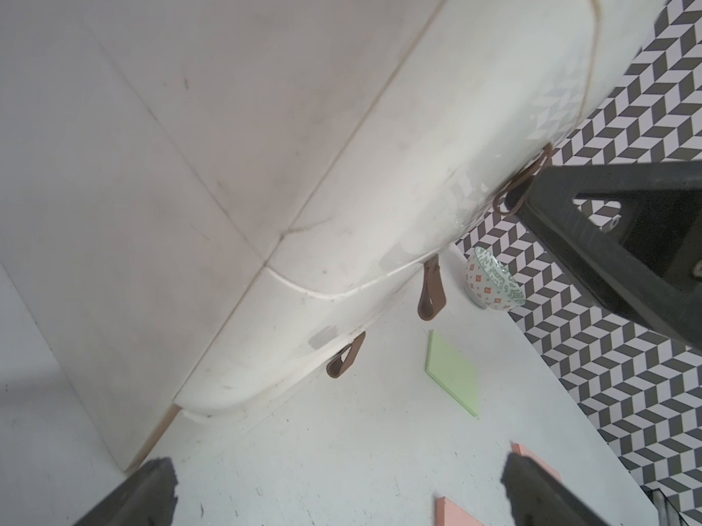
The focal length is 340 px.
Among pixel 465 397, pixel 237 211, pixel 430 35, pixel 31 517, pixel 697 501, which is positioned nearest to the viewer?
pixel 430 35

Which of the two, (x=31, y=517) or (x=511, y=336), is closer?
(x=31, y=517)

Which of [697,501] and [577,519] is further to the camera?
[697,501]

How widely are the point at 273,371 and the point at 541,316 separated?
28.46 inches

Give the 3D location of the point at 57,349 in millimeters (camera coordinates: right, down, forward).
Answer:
(-155, 43, 169)

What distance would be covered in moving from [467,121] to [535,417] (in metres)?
0.529

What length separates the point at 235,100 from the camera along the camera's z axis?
0.242 feet

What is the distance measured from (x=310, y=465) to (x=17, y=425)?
163 mm

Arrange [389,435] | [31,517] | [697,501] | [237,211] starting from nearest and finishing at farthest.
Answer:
[237,211], [31,517], [389,435], [697,501]

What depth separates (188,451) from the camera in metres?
0.162

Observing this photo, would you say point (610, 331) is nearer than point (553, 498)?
No

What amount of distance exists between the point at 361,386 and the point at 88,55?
278mm

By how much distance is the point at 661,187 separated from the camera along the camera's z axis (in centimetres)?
15.0

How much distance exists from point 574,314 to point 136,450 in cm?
74.7

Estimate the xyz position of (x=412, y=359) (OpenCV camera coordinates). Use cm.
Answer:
(6.7, 10.1, 38.3)

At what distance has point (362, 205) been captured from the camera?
0.075m

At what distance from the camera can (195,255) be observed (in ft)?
0.308

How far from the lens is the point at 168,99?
0.084 m

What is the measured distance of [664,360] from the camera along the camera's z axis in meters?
0.615

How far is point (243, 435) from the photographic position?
0.211 m

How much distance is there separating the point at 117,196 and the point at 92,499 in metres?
0.137

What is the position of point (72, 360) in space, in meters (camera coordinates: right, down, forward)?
(-0.140, 0.047, 0.161)

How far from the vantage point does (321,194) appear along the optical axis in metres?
0.072
